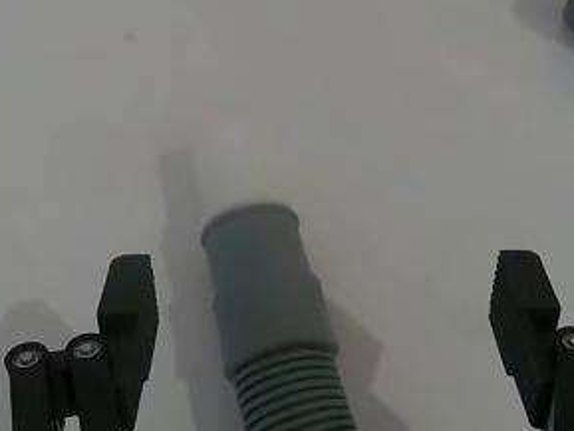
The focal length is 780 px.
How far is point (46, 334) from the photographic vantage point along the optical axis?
0.19 m

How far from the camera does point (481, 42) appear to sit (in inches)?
10.11

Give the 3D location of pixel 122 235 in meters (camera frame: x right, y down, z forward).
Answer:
(-0.042, 0.005, 0.202)

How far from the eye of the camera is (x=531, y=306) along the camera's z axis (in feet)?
0.50

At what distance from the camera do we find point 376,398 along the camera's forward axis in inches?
7.72

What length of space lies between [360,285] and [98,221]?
2.78 inches

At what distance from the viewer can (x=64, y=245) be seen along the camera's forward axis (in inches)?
7.83

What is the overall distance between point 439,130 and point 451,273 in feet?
0.15

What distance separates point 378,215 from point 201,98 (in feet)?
0.20

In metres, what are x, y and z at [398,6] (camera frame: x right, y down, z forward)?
(0.037, -0.070, 0.259)

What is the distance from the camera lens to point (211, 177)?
0.22 metres

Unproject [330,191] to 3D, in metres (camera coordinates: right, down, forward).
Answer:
(0.012, -0.007, 0.221)

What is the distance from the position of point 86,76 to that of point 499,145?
0.12 metres

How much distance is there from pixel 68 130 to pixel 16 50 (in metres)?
0.03

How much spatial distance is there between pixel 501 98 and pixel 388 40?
0.04 meters

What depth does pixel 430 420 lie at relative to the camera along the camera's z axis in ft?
0.64

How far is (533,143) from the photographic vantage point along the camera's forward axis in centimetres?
24.1

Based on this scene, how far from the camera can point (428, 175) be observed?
0.753 feet
